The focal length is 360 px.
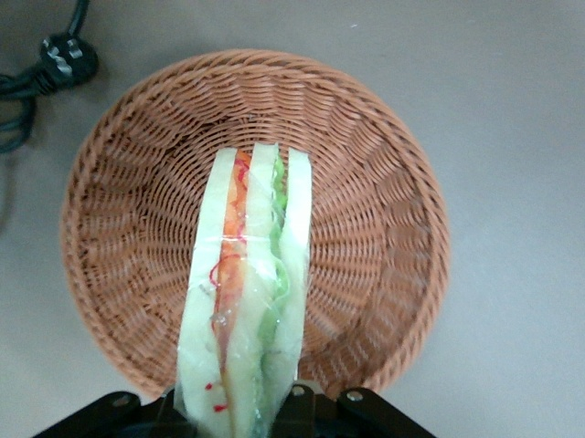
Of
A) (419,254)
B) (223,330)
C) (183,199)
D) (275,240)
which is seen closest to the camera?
(223,330)

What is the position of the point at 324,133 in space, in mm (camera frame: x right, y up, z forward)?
(24, 73, 286)

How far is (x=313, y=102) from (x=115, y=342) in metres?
0.246

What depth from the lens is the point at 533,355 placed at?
31.9cm

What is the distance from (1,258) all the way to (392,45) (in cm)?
40.6

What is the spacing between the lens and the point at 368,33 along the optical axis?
0.281 m

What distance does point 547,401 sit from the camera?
0.326 m

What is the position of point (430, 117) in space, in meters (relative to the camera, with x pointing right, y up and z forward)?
(0.111, 0.087, 0.289)

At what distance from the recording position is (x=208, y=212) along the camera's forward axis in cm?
16.2

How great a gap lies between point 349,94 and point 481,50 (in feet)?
0.418

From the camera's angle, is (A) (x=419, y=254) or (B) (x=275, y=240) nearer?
(B) (x=275, y=240)

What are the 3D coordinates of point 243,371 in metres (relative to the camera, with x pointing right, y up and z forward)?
(-0.018, -0.052, 0.124)

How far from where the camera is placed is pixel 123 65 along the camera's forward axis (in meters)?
0.298

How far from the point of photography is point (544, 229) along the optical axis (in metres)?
0.299

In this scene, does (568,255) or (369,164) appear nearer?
(369,164)

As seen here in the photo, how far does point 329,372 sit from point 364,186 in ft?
0.521

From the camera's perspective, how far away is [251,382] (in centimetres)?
12.3

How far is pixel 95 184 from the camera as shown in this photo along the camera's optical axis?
0.881 feet

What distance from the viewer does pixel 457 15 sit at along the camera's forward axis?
0.275 m

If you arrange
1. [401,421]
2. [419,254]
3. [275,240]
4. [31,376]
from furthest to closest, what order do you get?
1. [31,376]
2. [419,254]
3. [275,240]
4. [401,421]

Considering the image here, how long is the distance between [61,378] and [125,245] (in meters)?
0.176

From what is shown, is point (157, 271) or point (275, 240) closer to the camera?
point (275, 240)
